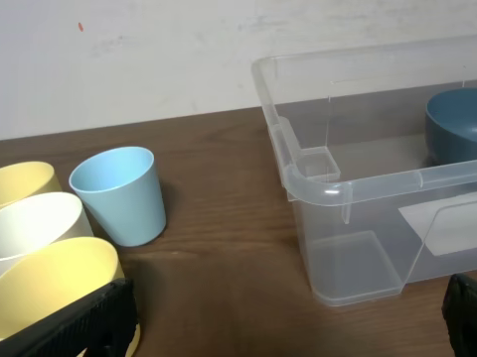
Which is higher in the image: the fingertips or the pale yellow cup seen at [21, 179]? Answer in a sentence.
In the image, the pale yellow cup seen at [21, 179] appears higher than the fingertips.
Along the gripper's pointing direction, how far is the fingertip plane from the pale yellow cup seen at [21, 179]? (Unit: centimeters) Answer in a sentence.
The forward offset of the pale yellow cup seen at [21, 179] from the gripper's fingertips along the tool axis is 21.6 cm.
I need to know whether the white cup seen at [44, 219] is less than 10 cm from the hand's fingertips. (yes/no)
No
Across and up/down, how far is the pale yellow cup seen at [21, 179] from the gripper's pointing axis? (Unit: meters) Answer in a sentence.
The in-plane displacement from the gripper axis to the pale yellow cup seen at [21, 179] amounts to 0.263 m left and 0.070 m down.
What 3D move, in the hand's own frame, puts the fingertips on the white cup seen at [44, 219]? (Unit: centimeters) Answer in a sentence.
In the end effector's own frame, reaching the white cup seen at [44, 219] takes a move of 21.2 cm left, 8.5 cm down and 16.7 cm forward.
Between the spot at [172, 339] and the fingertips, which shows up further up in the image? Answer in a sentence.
The fingertips are further up in the image.
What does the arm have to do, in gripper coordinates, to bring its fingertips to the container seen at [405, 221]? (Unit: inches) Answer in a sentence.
The TCP reaches the container seen at [405, 221] after a tool-frame translation of 3.2 in right, 1.8 in down and 4.2 in forward.
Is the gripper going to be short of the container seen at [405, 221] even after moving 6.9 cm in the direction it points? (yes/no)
Yes
